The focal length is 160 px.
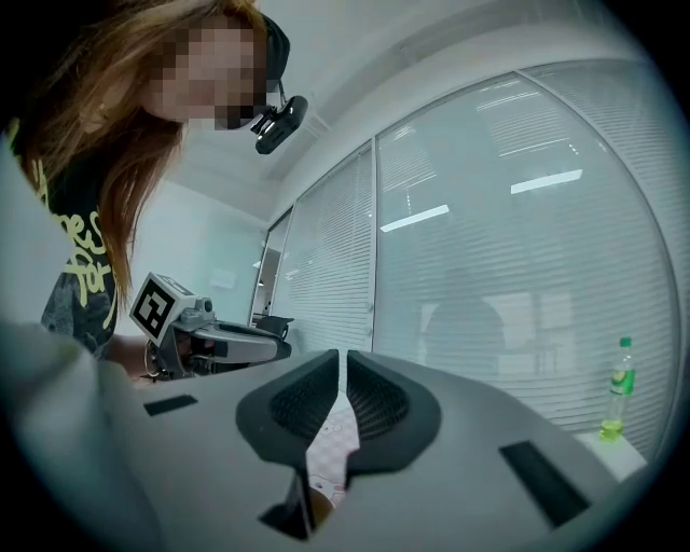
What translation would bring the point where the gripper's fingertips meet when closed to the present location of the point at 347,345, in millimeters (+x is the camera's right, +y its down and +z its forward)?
(15, 274, 582)

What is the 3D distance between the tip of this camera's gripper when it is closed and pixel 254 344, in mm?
97

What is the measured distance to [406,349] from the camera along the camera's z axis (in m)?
0.505

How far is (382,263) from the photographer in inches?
26.73

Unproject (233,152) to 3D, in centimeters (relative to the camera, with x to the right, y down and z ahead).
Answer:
(-197.1, -210.6, 210.6)

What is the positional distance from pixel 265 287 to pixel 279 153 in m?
2.096

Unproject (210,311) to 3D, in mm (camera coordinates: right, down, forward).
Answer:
(-198, 57, 194)

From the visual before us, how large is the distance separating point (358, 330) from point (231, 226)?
7.588 ft

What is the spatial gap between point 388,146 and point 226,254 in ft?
7.256

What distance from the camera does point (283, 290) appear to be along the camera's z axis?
4.348 feet

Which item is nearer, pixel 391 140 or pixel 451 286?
pixel 451 286

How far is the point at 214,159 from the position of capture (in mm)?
1871

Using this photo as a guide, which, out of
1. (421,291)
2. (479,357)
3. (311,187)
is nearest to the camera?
(479,357)

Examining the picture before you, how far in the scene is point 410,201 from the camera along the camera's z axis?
65.1 cm

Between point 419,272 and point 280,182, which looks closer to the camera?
point 419,272

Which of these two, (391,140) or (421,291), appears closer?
(421,291)

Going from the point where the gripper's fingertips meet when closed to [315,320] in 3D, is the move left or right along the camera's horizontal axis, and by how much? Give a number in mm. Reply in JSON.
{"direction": "left", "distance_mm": 169}

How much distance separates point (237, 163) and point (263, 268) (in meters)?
1.922

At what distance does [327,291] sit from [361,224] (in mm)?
413

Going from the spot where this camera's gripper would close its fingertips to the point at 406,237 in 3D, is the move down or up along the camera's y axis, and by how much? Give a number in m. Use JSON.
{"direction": "up", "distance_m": 0.194}

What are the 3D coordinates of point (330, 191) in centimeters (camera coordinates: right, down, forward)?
(-12.4, -65.3, 121.8)

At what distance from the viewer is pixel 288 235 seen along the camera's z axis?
5.223ft

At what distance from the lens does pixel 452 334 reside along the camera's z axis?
1.379 feet

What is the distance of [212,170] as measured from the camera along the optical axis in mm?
1853

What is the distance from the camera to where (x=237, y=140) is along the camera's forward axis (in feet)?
6.546

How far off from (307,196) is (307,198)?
0.117ft

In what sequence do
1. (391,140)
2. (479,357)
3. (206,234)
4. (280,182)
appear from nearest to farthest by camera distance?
1. (479,357)
2. (391,140)
3. (206,234)
4. (280,182)
